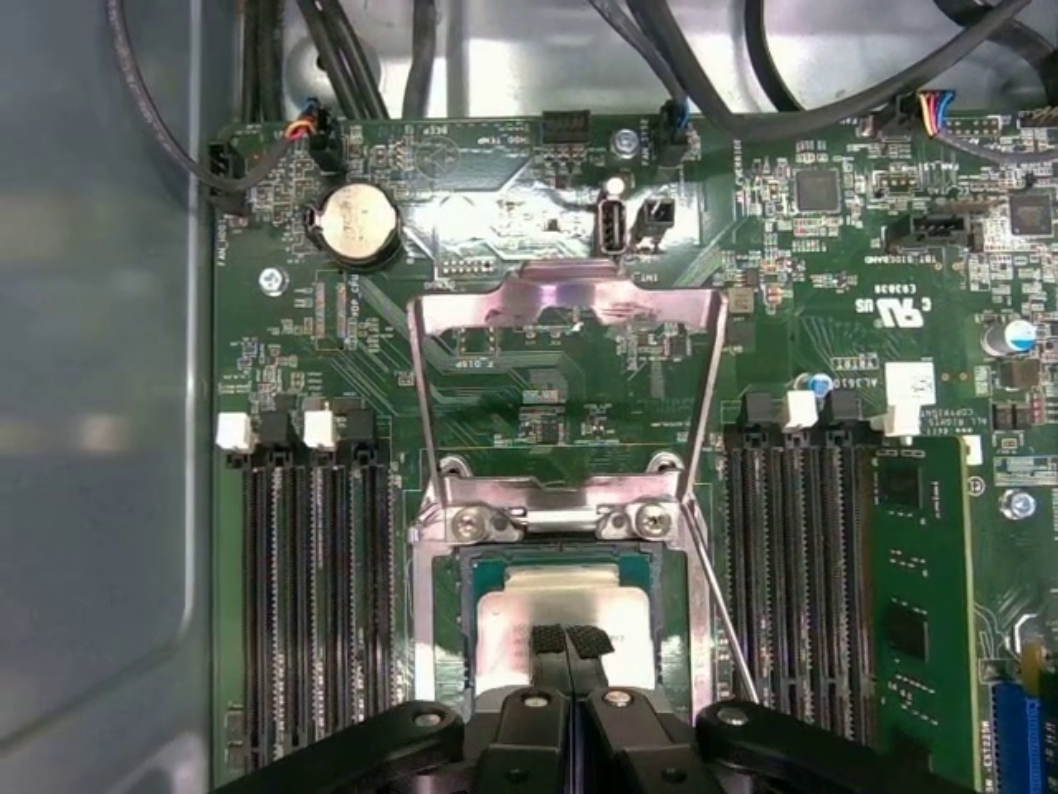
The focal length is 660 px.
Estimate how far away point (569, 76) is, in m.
0.192
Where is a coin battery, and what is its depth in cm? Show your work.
Pixel: (361, 225)
Edges: (336, 189), (376, 269)
Size in the image = sqrt((376 - 336)^2 + (269 - 189)^2) = 89 px
Real size: about 2.3 cm
Distance = focal length * real size / size in the image = 660 * 2.3 / 89 = 17.1 cm
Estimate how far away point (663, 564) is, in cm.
16.6
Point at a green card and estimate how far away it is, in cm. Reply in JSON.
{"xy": [916, 578], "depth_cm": 14.9}
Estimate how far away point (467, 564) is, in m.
0.165
